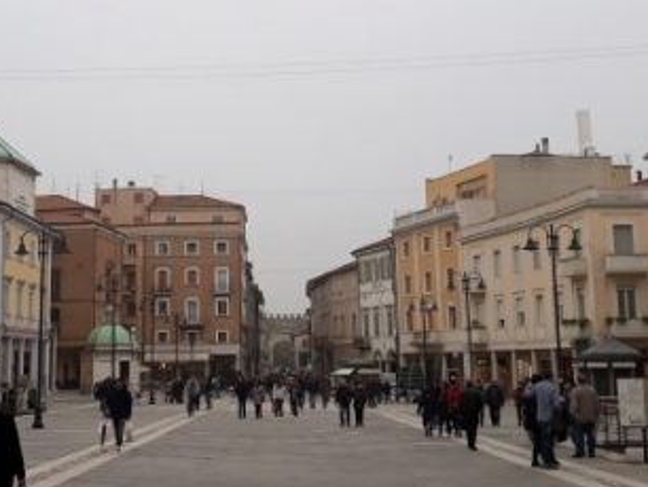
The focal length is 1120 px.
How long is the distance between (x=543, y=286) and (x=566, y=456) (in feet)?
124

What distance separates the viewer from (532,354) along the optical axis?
6391 centimetres

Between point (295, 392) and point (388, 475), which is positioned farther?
point (295, 392)

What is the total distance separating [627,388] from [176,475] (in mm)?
9779

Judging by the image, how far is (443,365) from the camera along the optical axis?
3031 inches

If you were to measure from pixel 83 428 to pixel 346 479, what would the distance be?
17.6 meters

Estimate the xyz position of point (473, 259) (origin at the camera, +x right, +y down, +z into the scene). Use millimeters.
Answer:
(9145, 918, 70913)

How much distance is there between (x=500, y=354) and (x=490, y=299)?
3278 millimetres

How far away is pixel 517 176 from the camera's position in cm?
7198

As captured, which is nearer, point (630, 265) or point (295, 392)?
point (295, 392)

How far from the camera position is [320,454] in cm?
2504

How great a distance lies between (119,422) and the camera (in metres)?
25.5

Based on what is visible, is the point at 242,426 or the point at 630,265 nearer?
the point at 242,426

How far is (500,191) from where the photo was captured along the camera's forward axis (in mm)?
71490

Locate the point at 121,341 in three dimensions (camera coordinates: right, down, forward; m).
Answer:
(-12.72, 6.20, 69.87)

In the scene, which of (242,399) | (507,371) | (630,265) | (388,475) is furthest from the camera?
(507,371)

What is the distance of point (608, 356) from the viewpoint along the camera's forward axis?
3088cm

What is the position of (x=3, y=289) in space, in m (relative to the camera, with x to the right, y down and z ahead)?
(-17.74, 2.56, 60.70)

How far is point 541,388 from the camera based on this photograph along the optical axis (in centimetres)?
2143

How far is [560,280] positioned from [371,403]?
1178cm

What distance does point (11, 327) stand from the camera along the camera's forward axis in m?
62.3

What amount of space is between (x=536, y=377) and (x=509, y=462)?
192cm

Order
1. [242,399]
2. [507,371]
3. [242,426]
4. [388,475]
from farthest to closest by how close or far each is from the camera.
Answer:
1. [507,371]
2. [242,399]
3. [242,426]
4. [388,475]
